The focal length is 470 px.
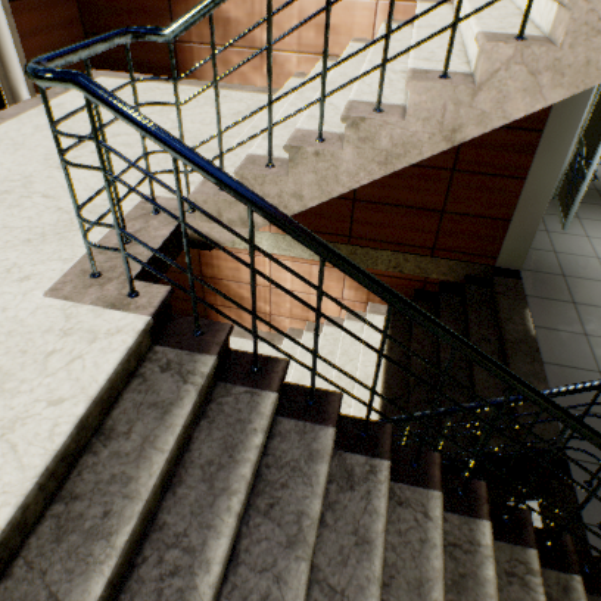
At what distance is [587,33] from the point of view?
5.83 ft

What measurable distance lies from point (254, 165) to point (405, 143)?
817 millimetres

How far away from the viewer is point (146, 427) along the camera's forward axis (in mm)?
1869

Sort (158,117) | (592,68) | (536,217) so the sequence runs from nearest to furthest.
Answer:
(592,68) < (158,117) < (536,217)

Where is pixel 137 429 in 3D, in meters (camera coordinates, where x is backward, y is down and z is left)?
(-1.86, 0.50, 0.64)

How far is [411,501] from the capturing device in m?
2.42

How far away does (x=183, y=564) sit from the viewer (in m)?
1.66

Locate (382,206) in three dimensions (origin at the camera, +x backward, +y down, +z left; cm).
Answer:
(-538, -108, -94)

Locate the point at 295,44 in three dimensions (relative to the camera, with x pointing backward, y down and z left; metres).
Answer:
(-4.48, -2.49, 0.05)

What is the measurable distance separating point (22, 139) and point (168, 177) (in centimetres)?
136

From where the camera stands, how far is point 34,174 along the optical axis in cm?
311

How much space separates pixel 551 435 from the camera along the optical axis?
12.4ft

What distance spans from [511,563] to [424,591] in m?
0.73

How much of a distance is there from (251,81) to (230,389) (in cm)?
371

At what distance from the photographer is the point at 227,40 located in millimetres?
4588

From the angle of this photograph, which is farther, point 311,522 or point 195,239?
point 195,239

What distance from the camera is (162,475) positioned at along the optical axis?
5.71 feet

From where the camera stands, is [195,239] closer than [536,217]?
Yes

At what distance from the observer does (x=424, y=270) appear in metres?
5.76

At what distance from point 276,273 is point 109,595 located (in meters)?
4.96

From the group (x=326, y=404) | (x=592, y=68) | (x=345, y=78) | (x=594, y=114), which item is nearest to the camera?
(x=592, y=68)

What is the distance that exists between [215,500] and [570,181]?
638cm

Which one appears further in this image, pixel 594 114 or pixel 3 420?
pixel 594 114
